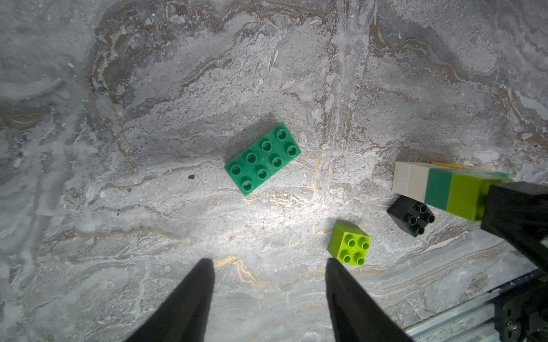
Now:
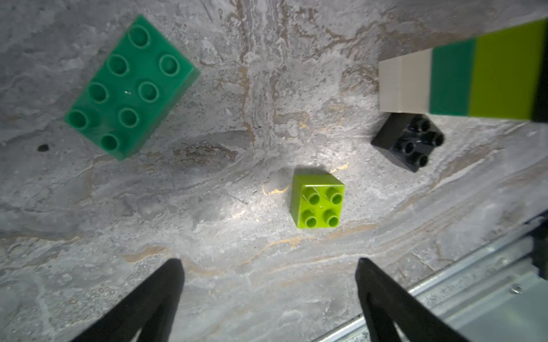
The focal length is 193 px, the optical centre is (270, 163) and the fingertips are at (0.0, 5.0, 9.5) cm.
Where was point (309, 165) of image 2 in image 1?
[346, 218]
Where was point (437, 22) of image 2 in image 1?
[433, 146]
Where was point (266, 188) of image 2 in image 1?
[315, 229]
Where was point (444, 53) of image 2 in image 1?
[435, 173]
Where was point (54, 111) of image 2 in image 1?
[207, 156]
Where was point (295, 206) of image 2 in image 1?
[335, 245]
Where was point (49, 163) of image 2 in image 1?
[190, 187]
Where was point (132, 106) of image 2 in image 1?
[266, 168]
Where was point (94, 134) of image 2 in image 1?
[239, 179]
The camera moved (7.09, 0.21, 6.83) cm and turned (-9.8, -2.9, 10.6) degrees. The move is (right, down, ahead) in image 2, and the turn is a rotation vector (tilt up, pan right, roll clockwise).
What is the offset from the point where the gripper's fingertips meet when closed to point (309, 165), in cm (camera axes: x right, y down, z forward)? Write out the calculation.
Match in image 1: (346, 218)
Lens distortion: small
Corrected for the turn = (346, 218) rotated by (9.8, 2.9, -10.6) degrees = (361, 169)
Shift in x = 361 - 309 = 52 px
Pixels from centre = 361 - 270 = 91 px
Depth = (focal length * move right - pixels from centre * move ahead) / shift = (193 * 7.09 - 91 * 6.83) / 52 = (1368.37 - 621.53) / 52 = 746.84 / 52 = 14.4 cm
Right of the camera = (x - centre x) * depth / focal length = (309 - 270) * 14.4 / 193 = 2.9 cm
Down from the camera = (y - centre y) * depth / focal length = (165 - 163) * 14.4 / 193 = 0.1 cm
From the fingertips = (right, down, depth) - fingertips = (2.9, 0.1, 14.4) - (0.0, 5.0, 9.5) = (2.9, -4.9, 4.9) cm
Between the fingers? no
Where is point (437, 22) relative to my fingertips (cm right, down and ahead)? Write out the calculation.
Match in image 1: (433, 146)
Lens distortion: small, but non-square pixels can throw off triangulation
Depth by eye: about 13.1 cm
Right of the camera: about 11.5 cm
Down from the camera: about -9.0 cm
From the fingertips = (right, down, depth) - fingertips = (11.5, -9.0, 13.1) - (0.0, 5.0, 9.5) = (11.5, -14.0, 3.6) cm
Between the fingers? no
